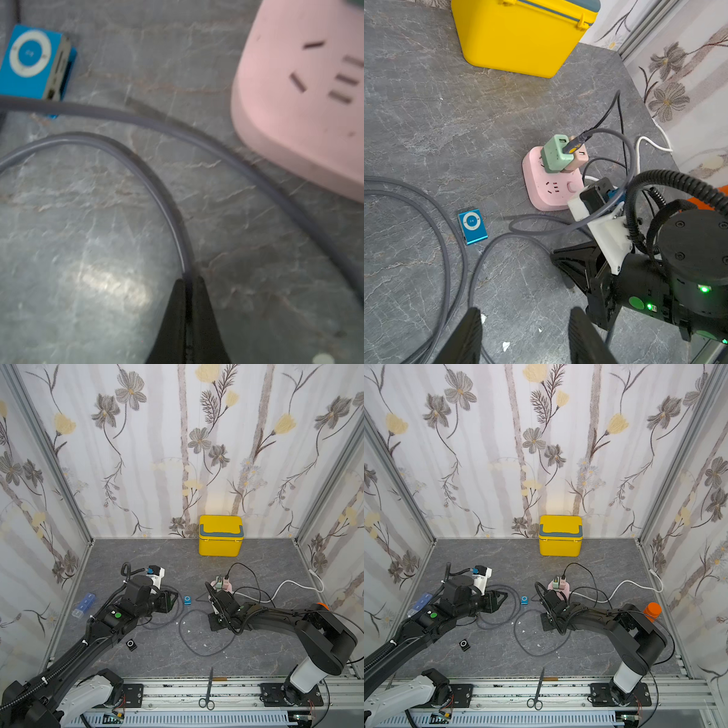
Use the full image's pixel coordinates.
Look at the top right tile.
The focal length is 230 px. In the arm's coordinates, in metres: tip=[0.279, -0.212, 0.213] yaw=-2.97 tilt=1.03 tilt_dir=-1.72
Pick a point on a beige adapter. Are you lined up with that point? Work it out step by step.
Beige adapter: pixel (579, 158)
Where the gripper would land if lowered vertically: (435, 318)
Offset right in the image ~ 0.162 m
Offset up in the image ~ 0.200 m
Image right, in the arm's axes = (cos(yaw), sin(yaw)) = (cos(-2.97), sin(-2.97)) = (-0.985, -0.171)
Image up, in the arm's axes = (-sin(yaw), cos(yaw)) = (0.171, -0.985)
Move = offset right * image right + offset up * image up = 0.162 * (-0.985, -0.171) + 0.200 * (0.171, -0.985) = (-0.125, -0.225) m
New position = tip + move = (0.279, -0.212) + (-0.125, -0.225) = (0.154, -0.437) m
Distance to move = sqrt((-0.125)**2 + (-0.225)**2) = 0.257 m
Lined up (within 0.02 m)? 0.257 >= 0.02, so no
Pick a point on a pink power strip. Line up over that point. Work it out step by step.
Pink power strip: pixel (552, 191)
Where the gripper would land if lowered vertically: (435, 318)
Offset right in the image ~ 0.141 m
Offset up in the image ~ 0.164 m
Image right, in the arm's axes = (cos(yaw), sin(yaw)) = (cos(-2.97), sin(-2.97)) = (-0.985, -0.171)
Image up, in the arm's axes = (-sin(yaw), cos(yaw)) = (0.171, -0.985)
Move = offset right * image right + offset up * image up = 0.141 * (-0.985, -0.171) + 0.164 * (0.171, -0.985) = (-0.111, -0.186) m
New position = tip + move = (0.279, -0.212) + (-0.111, -0.186) = (0.168, -0.398) m
Distance to move = sqrt((-0.111)**2 + (-0.186)**2) = 0.217 m
Lined up to begin with (within 0.02 m)? 0.217 >= 0.02, so no
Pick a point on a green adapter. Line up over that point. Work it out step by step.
Green adapter: pixel (557, 153)
Where the gripper would land if lowered vertically: (435, 318)
Offset right in the image ~ 0.124 m
Offset up in the image ~ 0.199 m
Image right, in the arm's axes = (cos(yaw), sin(yaw)) = (cos(-2.97), sin(-2.97)) = (-0.985, -0.171)
Image up, in the arm's axes = (-sin(yaw), cos(yaw)) = (0.171, -0.985)
Move = offset right * image right + offset up * image up = 0.124 * (-0.985, -0.171) + 0.199 * (0.171, -0.985) = (-0.088, -0.217) m
New position = tip + move = (0.279, -0.212) + (-0.088, -0.217) = (0.191, -0.429) m
Distance to move = sqrt((-0.088)**2 + (-0.217)**2) = 0.234 m
Lined up to begin with (within 0.02 m)? 0.234 >= 0.02, so no
